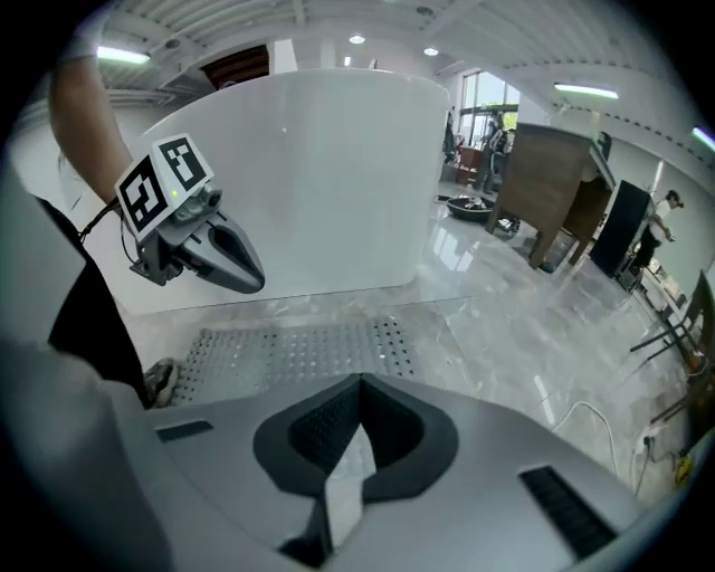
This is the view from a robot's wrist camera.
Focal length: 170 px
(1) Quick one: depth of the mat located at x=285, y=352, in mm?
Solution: 411 mm
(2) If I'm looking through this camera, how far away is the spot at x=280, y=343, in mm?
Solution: 427 mm
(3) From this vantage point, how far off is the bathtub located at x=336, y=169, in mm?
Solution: 311 mm
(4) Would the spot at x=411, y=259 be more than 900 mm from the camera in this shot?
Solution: no
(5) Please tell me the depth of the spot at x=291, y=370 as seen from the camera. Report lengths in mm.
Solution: 378 mm
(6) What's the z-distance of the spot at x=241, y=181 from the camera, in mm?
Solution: 284 mm
